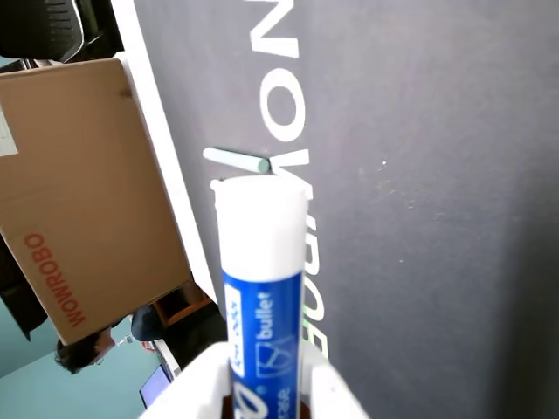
Checking: how far is the marker at column 259, row 287 from my camera right now in mm? Answer in a sentence.

That's 78 mm.

How much distance separates the camera from the cardboard box at column 79, row 191 in mm? Tell me briefly.

Roughly 437 mm from the viewpoint.

whether the point at column 196, row 315 is farther from the viewer than the point at column 42, row 305
Return a boolean.

true

Depth reading at the point at column 320, row 166 in mm? Tell me briefly.

About 162 mm.

